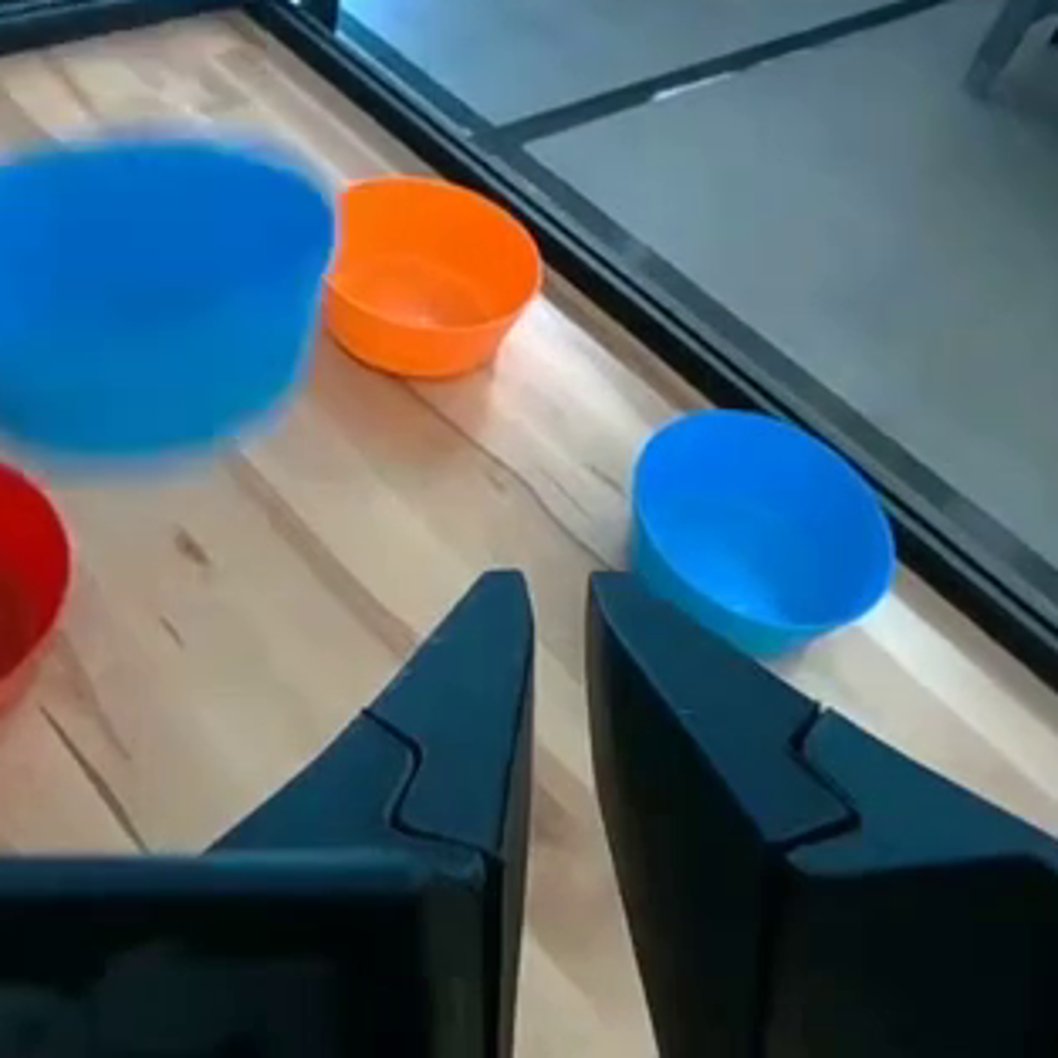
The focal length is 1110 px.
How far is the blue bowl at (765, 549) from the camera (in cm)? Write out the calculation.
Real size ~ 11.7 cm
Opposite edges: (643, 454), (871, 606)
Apparent size = sqrt((871 - 643)**2 + (606 - 454)**2) = 274 px
Depth = focal length * real size / apparent size = 1110 * 11.7 / 274 = 47.4 cm
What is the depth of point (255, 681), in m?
0.428
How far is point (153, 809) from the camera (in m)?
0.386
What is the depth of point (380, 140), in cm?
69.1
